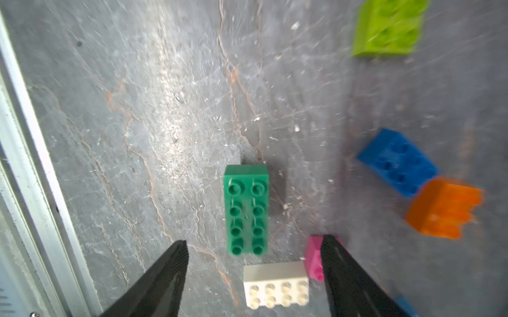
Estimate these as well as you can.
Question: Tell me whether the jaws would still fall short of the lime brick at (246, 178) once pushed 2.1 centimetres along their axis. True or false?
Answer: True

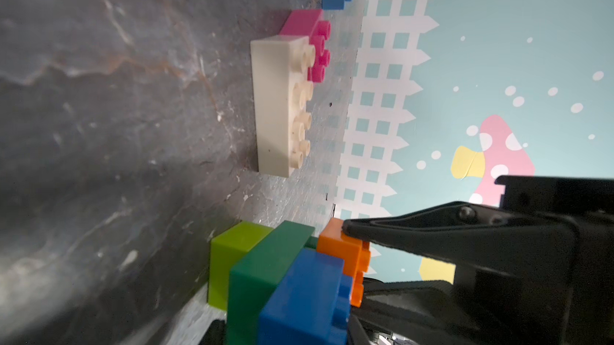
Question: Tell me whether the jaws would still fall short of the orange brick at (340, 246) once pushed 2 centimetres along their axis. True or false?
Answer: True

